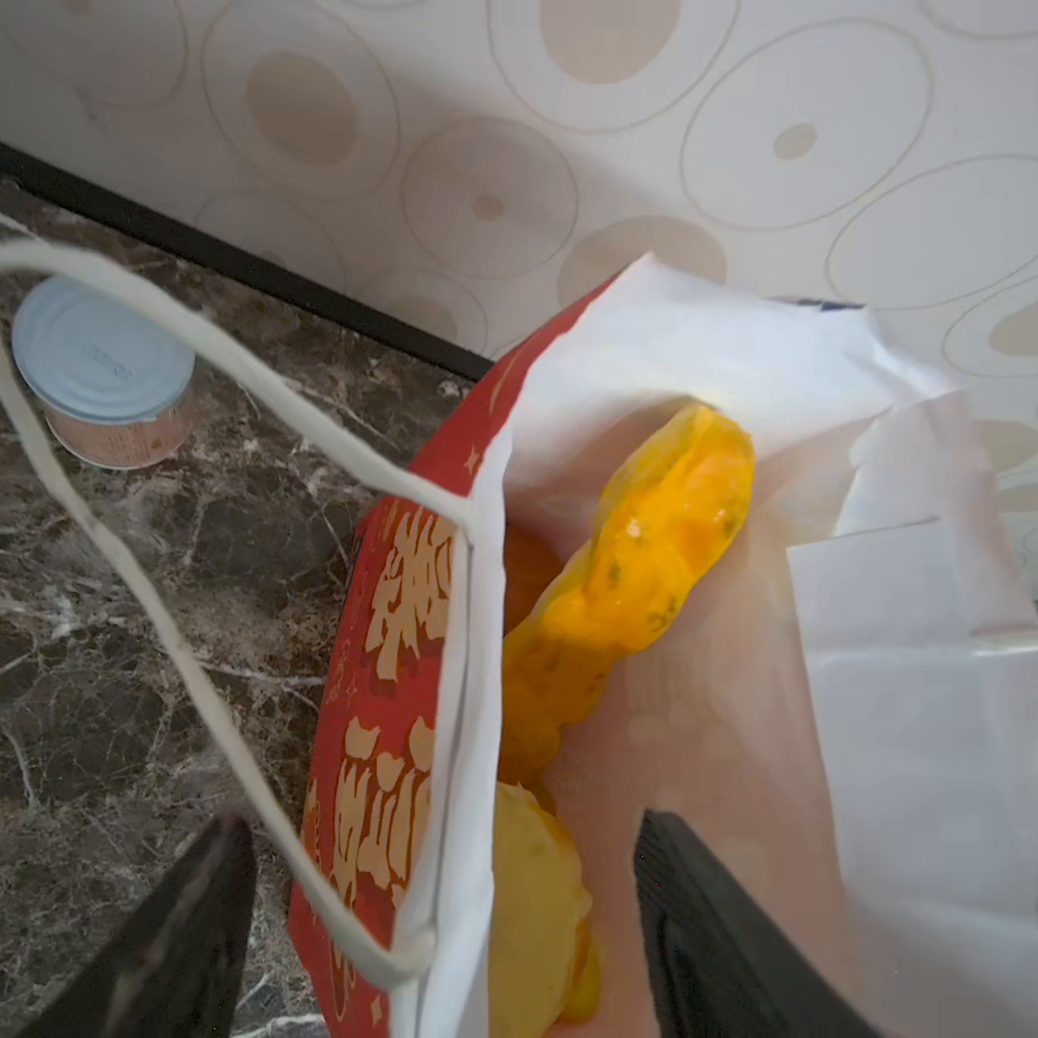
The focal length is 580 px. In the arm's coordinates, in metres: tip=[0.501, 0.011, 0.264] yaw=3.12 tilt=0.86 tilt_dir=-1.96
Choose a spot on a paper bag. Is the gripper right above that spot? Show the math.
Paper bag: at (387, 673)
Going straight down, the gripper lands at: (432, 850)
Gap right in the picture ≈ 0.022 m (measured in the arm's xy plane; from this camera angle, the point appears left of the landing spot)
Gap up in the picture ≈ 0.034 m
Picture right, in the arm's axes = (cos(yaw), sin(yaw)) = (cos(3.12), sin(3.12)) = (-1.000, 0.022)
Picture up, in the arm's axes = (-sin(yaw), cos(yaw)) = (-0.022, -1.000)
Move = gap right × picture right + gap up × picture up = 0.022 × (-1.000, 0.022) + 0.034 × (-0.022, -1.000) = (-0.023, -0.034) m
New position = tip + move = (0.501, 0.011) + (-0.023, -0.034) = (0.478, -0.023) m
Distance to move = √((-0.023)² + (-0.034)²) = 0.041 m
Lined up (within 0.02 m)? 0.041 ≥ 0.02, so no
